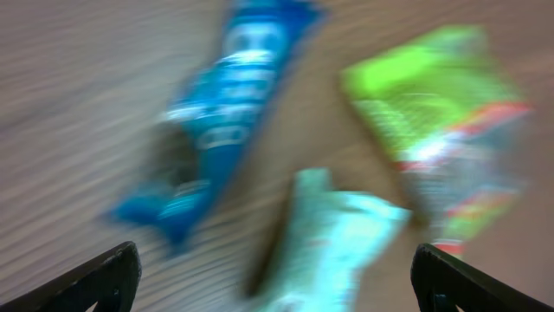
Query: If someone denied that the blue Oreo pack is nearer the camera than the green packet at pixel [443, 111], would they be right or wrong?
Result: wrong
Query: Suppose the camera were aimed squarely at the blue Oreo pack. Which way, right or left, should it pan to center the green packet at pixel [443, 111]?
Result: right
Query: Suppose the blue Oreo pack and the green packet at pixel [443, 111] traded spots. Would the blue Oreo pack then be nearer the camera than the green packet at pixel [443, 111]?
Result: no
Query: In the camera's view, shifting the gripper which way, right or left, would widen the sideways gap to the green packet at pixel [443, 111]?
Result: left
